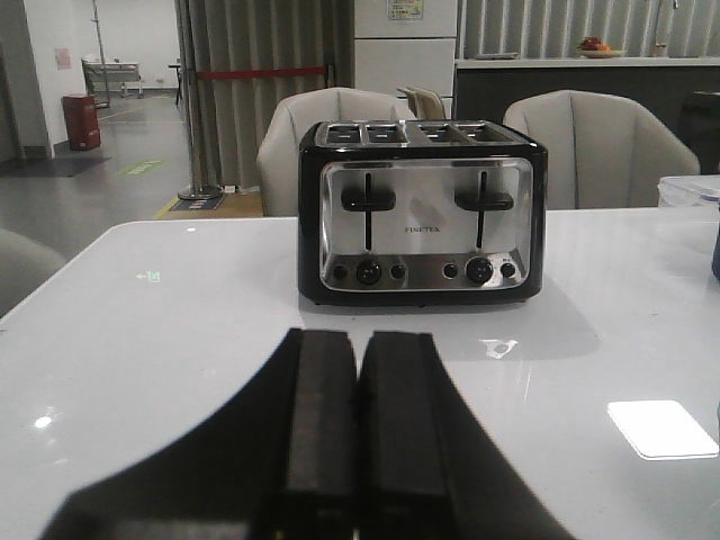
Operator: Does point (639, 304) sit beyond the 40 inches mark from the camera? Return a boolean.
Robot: false
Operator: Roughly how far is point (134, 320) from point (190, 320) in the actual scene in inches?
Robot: 2.3
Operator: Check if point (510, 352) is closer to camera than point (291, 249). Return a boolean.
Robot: true
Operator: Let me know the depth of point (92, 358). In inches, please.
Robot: 20.1
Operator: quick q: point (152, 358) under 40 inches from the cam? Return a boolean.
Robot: true
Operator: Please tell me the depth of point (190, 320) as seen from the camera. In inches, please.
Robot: 22.9
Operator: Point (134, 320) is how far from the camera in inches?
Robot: 23.0
